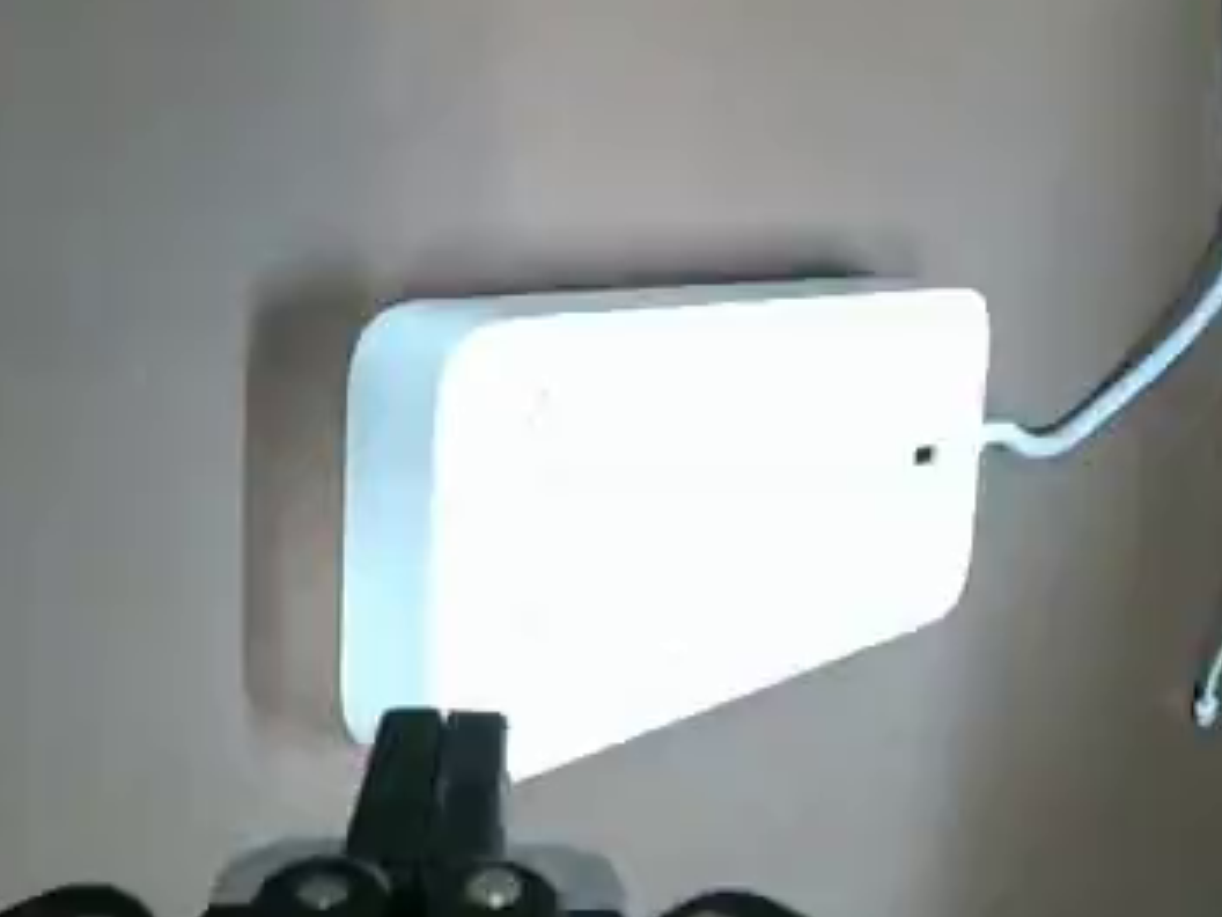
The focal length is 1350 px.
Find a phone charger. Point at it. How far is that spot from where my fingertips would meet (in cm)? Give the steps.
Where the fingertips would meet: pixel (448, 783), depth ≈ 15.6 cm
Phone charger: pixel (633, 508), depth ≈ 26.2 cm
Ahead = object depth - fingertip depth = 26.2 - 15.6 = 10.6 cm
Right of the fingertips ≈ 3.0 cm
Down from the fingertips ≈ -1.9 cm
Straight-line distance = sqrt(ahead^2 + right^2 + down^2) = sqrt(10.6^2 + 3.0^2 + (-1.9)^2) = 11.2 cm
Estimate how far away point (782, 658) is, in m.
0.301
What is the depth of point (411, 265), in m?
0.250
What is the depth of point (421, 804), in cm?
12.6
